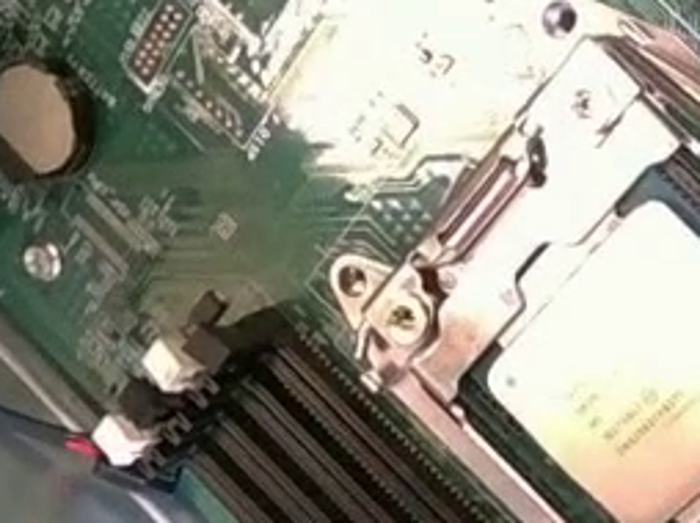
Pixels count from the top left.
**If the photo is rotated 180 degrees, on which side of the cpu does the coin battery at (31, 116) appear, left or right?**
right

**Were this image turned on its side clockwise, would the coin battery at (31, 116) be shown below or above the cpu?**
above

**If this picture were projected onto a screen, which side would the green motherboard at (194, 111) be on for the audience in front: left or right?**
left

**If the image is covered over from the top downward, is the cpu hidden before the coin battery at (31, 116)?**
no

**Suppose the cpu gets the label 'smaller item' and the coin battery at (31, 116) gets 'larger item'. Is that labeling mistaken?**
yes

